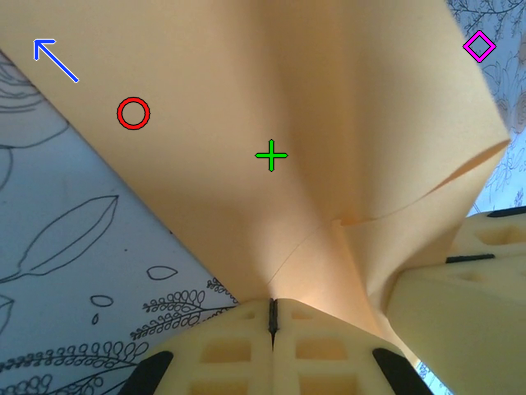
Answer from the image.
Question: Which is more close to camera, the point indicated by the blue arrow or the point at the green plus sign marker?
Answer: point indicated by the blue arrow

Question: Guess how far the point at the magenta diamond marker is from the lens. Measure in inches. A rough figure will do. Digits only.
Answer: 6

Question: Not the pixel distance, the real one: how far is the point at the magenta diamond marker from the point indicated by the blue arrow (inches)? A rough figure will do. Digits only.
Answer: 7

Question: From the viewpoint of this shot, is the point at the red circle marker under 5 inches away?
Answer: Yes

